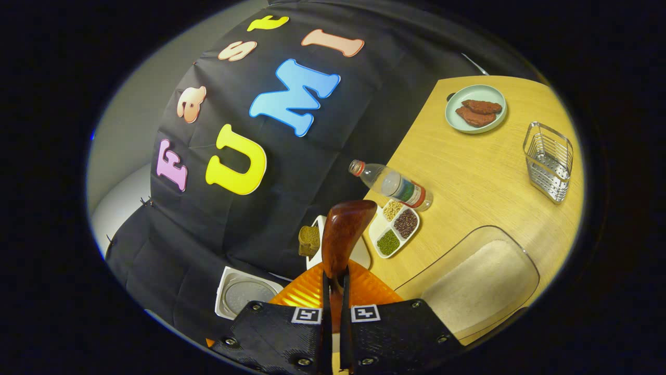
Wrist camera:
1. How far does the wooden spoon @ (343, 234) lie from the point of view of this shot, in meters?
0.094 meters
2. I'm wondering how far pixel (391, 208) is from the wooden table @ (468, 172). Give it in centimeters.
26.9 centimeters
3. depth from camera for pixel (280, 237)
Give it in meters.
0.918 meters
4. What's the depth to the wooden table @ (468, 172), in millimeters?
296 millimeters
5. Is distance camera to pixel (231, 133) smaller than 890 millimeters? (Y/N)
Y
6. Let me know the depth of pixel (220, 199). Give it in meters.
0.767 meters
